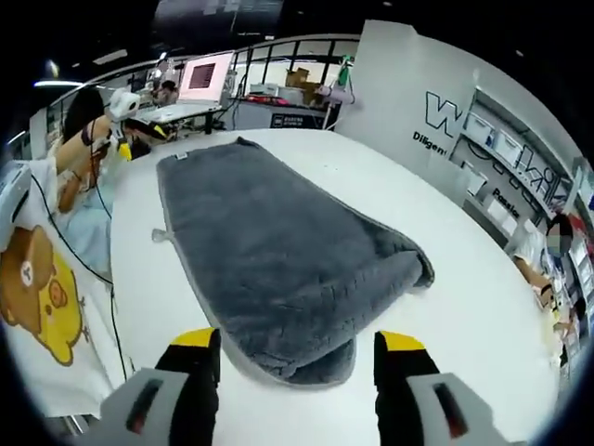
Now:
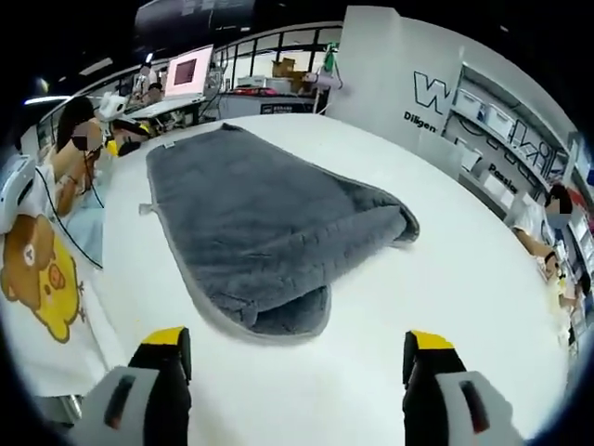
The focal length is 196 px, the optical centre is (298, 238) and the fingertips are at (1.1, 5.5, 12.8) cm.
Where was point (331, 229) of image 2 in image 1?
[358, 279]
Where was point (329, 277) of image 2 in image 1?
[357, 330]
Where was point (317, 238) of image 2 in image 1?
[346, 290]
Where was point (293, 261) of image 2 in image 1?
[326, 317]
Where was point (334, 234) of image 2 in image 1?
[361, 285]
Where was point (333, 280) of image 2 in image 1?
[360, 331]
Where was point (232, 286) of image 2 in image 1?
[272, 344]
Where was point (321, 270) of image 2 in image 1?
[351, 325]
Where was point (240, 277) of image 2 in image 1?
[276, 332]
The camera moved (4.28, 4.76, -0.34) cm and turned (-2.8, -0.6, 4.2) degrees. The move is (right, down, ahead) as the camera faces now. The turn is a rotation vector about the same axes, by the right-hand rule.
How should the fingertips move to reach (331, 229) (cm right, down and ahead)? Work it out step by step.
Same point in image 1: (358, 279)
Lens distortion: small
Corrected for the turn = (358, 279) rotated by (2.8, 0.6, -4.2) degrees = (362, 265)
Disparity in y = 265 - 229 = 36 px
Pixels from centre = 265 - 238 = 27 px
Depth = (focal length * move down - pixels from centre * move ahead) / disparity = (196 * 4.76 - 27 * (-0.34)) / 36 = (932.96 - (-9.18)) / 36 = 942.14 / 36 = 26.2 cm
Right of the camera = (x - centre x) * depth / focal length = (331 - 298) * 26.2 / 196 = 4.4 cm
Down from the camera = (y - centre y) * depth / focal length = (229 - 238) * 26.2 / 196 = -1.2 cm
From the fingertips = (right, down, depth) - fingertips = (4.4, -1.2, 26.2) - (1.1, 5.5, 12.8) = (3.3, -6.7, 13.4) cm
Would closing now pinch that exact spot? no
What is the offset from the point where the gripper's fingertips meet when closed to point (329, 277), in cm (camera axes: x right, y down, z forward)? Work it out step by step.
Same point in image 1: (357, 330)
Lens distortion: too large to triangulate
Depth ~ 20.4 cm
Right of the camera ~ 3.3 cm
Down from the camera ~ 4.2 cm
From the fingertips = (right, down, depth) - fingertips = (3.3, 4.2, 20.4) - (1.1, 5.5, 12.8) = (2.2, -1.3, 7.6) cm
Would closing now pinch that exact spot? no
